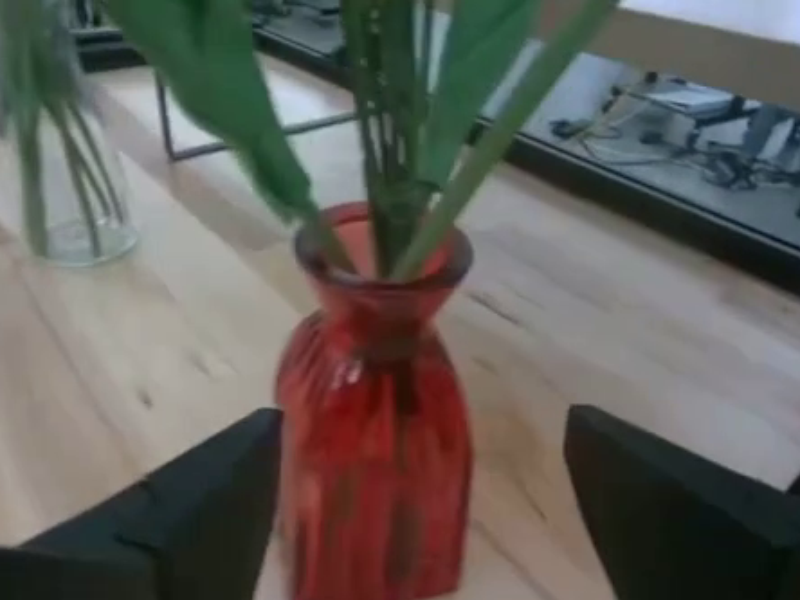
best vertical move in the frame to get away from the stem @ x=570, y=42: down
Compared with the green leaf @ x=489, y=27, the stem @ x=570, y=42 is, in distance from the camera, closer.
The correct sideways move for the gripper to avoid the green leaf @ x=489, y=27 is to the left.
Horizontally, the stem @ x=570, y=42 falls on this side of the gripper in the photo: right
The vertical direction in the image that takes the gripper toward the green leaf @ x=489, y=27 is up.
